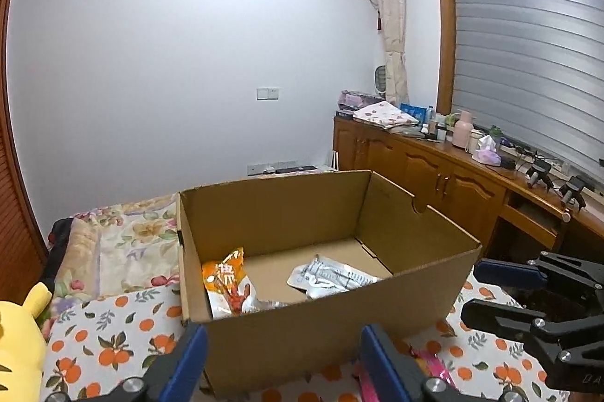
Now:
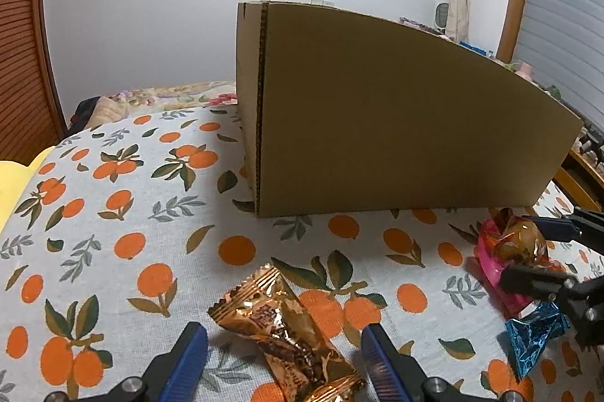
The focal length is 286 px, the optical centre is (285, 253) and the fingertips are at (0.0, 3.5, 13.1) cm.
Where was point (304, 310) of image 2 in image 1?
out of view
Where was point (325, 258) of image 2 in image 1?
out of view
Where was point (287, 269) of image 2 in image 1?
out of view
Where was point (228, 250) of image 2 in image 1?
out of view
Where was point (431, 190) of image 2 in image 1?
[341, 346]
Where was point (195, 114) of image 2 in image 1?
[161, 296]
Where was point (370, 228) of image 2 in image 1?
[289, 395]
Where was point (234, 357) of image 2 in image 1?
out of view
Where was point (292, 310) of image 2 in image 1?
out of view
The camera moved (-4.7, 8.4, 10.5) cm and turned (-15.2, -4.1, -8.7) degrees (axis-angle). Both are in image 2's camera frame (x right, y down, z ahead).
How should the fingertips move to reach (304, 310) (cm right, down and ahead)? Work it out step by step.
In image 1: out of view, so can't triangulate
Depth by eye ≈ 11.7 cm
Right of the camera = (x − centre x) × depth ÷ focal length = (304 − 285) × 11.7 ÷ 286 = 0.8 cm
Down from the camera = (y − centre y) × depth ÷ focal length = (310 − 253) × 11.7 ÷ 286 = 2.3 cm
Offset = (right, down, depth) − fingertips = (0.8, 2.3, 11.7) − (0.0, 3.5, 13.1) = (0.8, -1.2, -1.4) cm
Is that point where the fingertips would close? maybe
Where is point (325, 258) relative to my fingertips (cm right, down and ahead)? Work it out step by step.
In image 1: out of view, so can't triangulate
Depth by eye ≈ 15.7 cm
Right of the camera = (x − centre x) × depth ÷ focal length = (325 − 285) × 15.7 ÷ 286 = 2.2 cm
Down from the camera = (y − centre y) × depth ÷ focal length = (258 − 253) × 15.7 ÷ 286 = 0.3 cm
Offset = (right, down, depth) − fingertips = (2.2, 0.3, 15.7) − (0.0, 3.5, 13.1) = (2.2, -3.2, 2.6) cm
Is that point where the fingertips would close? no
